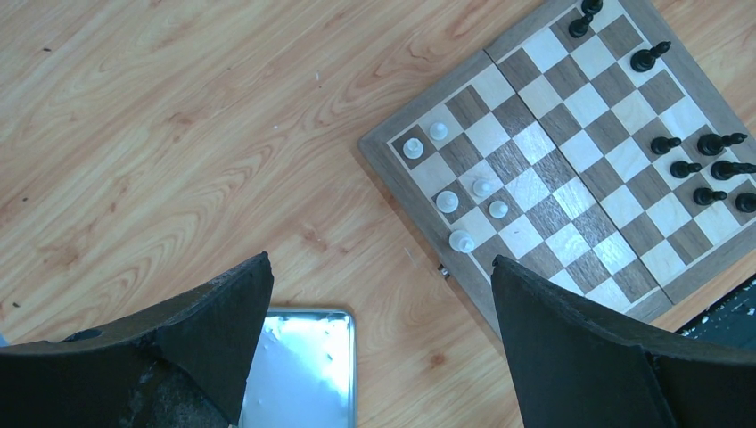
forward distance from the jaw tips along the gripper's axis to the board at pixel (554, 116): 0.208 m
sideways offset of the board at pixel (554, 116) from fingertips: right: 0.154 m
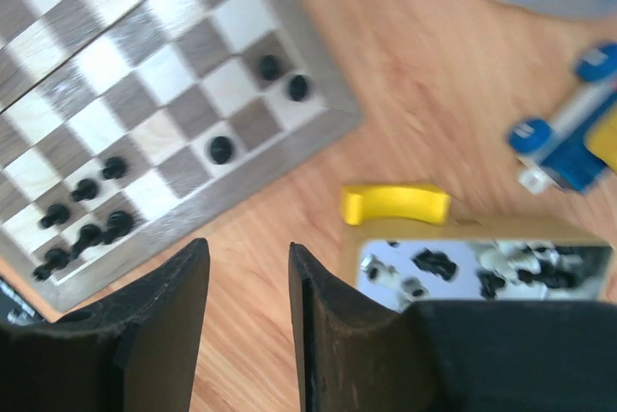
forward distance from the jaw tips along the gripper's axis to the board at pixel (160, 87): 0.137 m
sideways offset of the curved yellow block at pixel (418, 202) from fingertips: right: 0.128 m
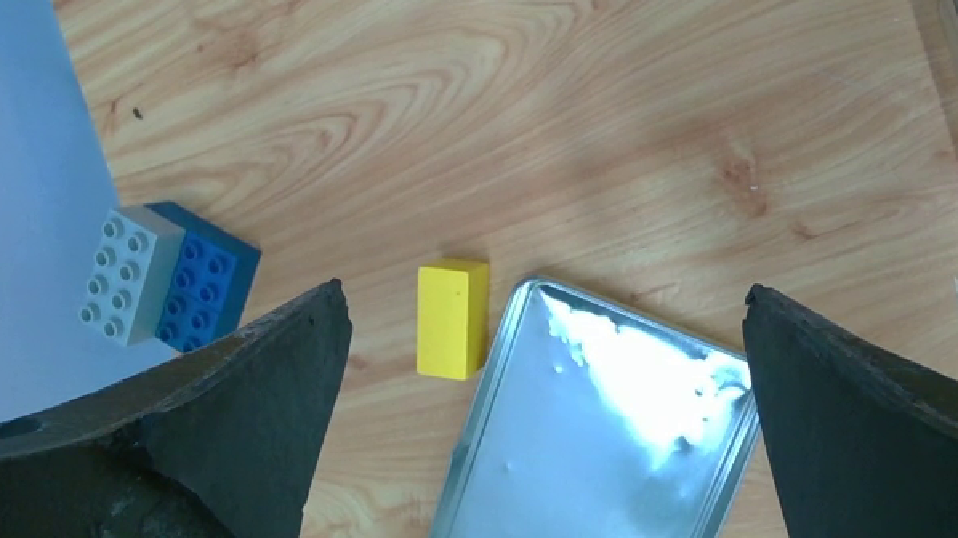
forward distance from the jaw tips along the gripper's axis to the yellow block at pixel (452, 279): 0.090 m
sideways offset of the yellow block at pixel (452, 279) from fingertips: left: 0.043 m
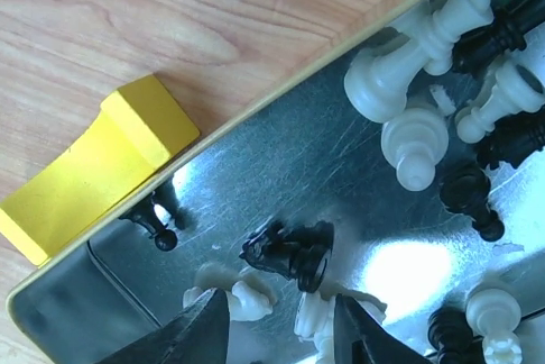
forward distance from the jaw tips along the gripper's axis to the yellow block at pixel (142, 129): 0.034 m
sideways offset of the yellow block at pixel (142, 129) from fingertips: left: 0.040 m
